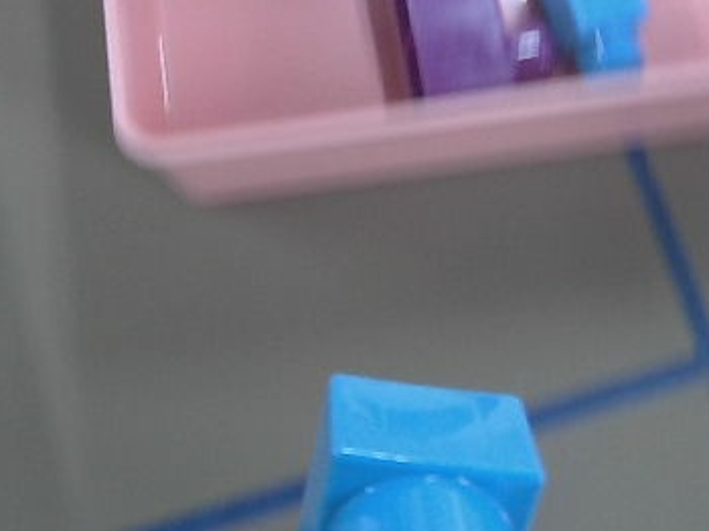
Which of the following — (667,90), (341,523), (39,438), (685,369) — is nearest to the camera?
(341,523)

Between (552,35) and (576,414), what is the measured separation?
158 millimetres

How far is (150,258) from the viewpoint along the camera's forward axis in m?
0.389

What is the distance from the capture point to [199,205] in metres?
0.394

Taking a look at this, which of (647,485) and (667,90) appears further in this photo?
(647,485)

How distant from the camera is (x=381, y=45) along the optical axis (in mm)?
409

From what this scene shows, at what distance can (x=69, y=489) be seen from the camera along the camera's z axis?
0.374 metres

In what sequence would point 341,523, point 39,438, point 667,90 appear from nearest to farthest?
point 341,523, point 667,90, point 39,438

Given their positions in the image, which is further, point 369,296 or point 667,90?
point 369,296

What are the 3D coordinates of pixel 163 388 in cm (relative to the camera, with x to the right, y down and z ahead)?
(-7.7, 4.9, 38.2)

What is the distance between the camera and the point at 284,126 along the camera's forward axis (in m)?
0.402

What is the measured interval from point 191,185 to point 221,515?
0.130 m

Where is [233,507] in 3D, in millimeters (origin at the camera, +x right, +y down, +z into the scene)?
(-48, 95, 378)

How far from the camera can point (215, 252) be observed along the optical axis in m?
0.391

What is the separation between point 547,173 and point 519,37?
0.060m

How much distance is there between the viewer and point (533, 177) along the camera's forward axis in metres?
0.407

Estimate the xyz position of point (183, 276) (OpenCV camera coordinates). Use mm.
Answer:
(-71, 5, 389)

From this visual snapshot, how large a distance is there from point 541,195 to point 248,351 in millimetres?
141

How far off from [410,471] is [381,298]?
0.241 metres

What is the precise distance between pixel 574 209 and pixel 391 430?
267mm

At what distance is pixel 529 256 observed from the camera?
1.319 feet

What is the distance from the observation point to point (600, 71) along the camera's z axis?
1.271 ft
